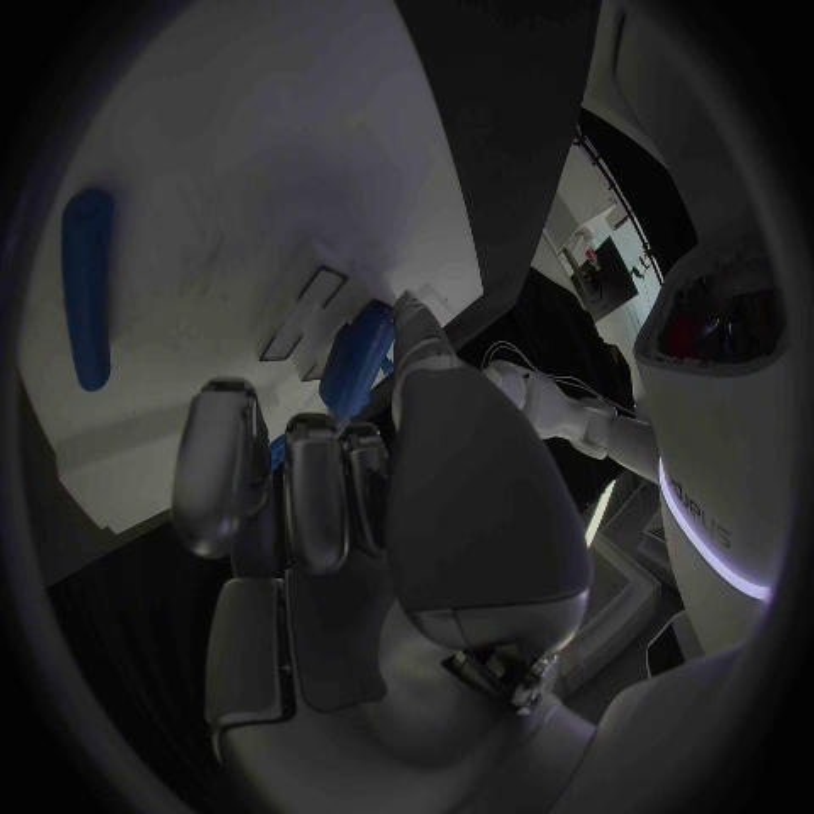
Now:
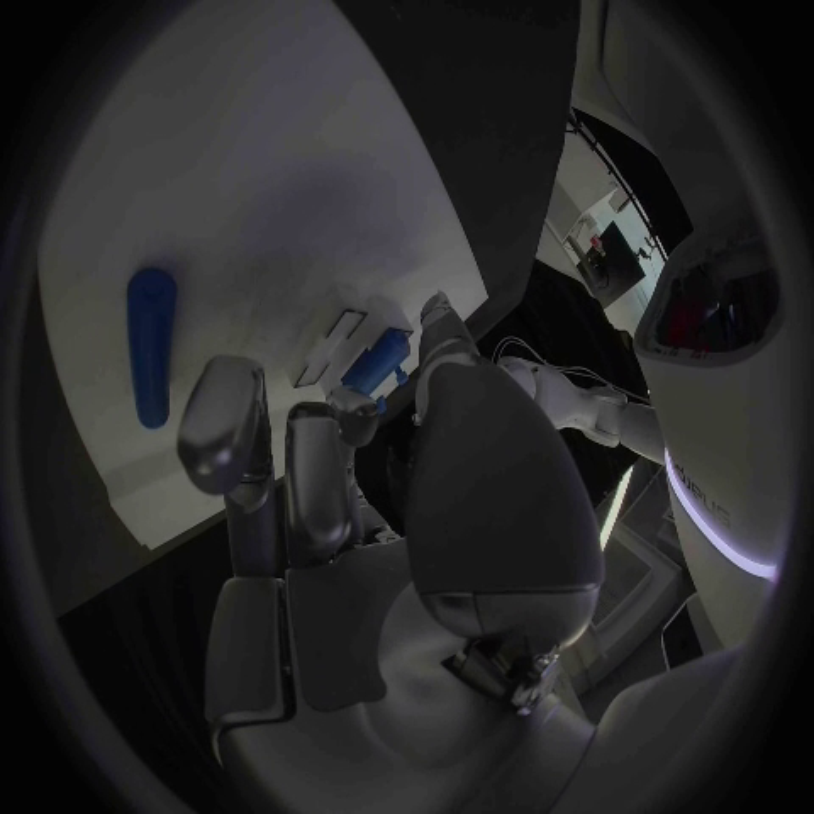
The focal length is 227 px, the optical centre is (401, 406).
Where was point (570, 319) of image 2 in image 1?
[561, 330]
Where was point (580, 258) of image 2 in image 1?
[575, 270]
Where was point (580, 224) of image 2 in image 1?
[577, 237]
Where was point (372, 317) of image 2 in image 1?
[354, 284]
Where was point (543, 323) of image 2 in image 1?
[534, 331]
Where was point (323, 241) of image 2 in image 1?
[297, 177]
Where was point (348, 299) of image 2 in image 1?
[325, 255]
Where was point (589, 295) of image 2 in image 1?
[581, 308]
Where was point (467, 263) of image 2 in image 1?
[465, 246]
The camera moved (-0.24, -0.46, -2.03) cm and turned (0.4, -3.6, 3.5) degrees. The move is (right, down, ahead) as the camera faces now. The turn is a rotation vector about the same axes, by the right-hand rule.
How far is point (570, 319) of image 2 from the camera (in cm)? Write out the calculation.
Match in image 1: (561, 330)
Lens distortion: too large to triangulate
Estimated depth ~ 103.9 cm
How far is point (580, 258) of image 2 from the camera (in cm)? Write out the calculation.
Match in image 1: (575, 270)
Lens distortion: too large to triangulate
Estimated depth ~ 110.1 cm
